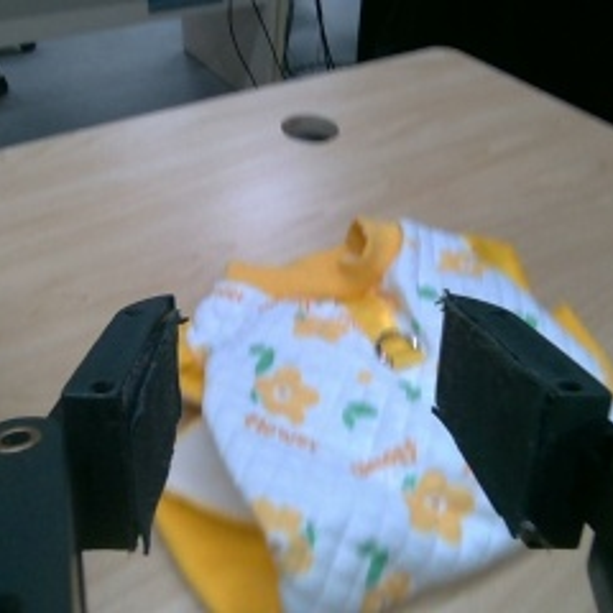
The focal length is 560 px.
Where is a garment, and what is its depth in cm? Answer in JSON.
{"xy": [358, 522], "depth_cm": 19.7}
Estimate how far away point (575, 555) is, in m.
0.227
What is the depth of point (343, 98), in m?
0.509
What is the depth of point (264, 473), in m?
0.206
